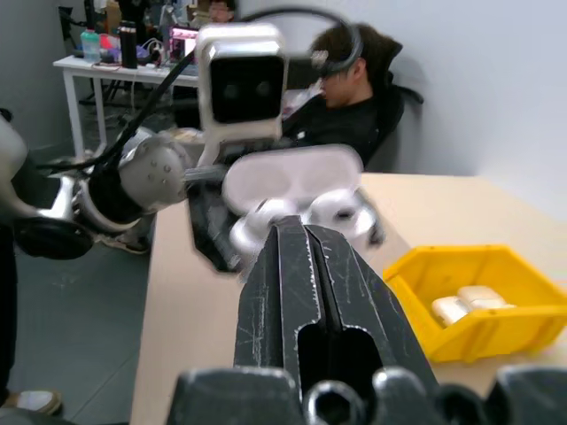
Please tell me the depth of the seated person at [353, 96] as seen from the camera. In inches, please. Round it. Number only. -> 45
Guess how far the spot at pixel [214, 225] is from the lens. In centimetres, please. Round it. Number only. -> 14
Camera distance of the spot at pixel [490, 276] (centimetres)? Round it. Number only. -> 43
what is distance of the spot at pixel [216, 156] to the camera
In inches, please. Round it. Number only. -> 8
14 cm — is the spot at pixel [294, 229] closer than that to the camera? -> yes
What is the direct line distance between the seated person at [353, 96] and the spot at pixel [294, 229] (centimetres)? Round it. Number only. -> 114
